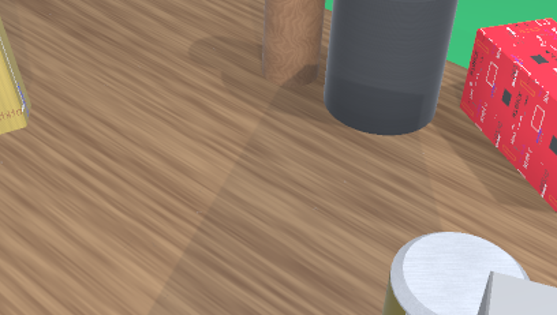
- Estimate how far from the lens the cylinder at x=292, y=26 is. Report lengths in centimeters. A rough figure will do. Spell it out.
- fifty-eight centimetres
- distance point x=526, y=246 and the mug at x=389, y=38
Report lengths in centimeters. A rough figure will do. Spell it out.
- sixteen centimetres
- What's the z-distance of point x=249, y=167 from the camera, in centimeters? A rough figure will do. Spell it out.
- fifty-four centimetres
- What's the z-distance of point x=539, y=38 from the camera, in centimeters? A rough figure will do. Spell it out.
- fifty-five centimetres
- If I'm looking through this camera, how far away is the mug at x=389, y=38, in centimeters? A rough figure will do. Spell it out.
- fifty-two centimetres
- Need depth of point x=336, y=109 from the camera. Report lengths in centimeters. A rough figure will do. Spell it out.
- fifty-eight centimetres
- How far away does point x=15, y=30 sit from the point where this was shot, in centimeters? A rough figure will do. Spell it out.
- sixty-six centimetres
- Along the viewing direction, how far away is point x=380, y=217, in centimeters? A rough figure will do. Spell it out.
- fifty centimetres
